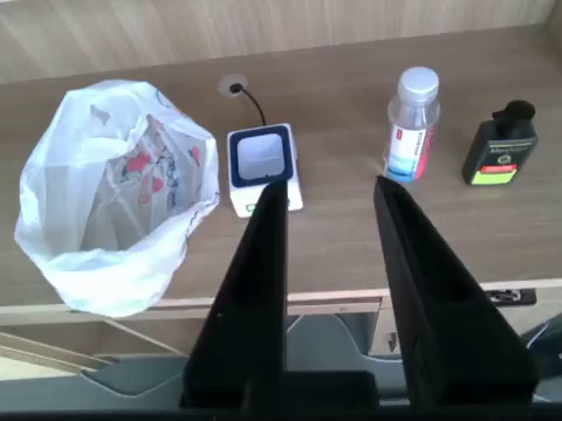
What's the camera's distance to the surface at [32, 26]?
approx. 684 millimeters
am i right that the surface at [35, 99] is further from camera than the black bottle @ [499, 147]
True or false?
true
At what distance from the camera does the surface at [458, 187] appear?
approx. 542 millimeters
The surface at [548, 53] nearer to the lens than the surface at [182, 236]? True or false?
false
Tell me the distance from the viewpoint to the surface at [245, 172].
approx. 522 millimeters
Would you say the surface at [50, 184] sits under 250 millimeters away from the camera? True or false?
false
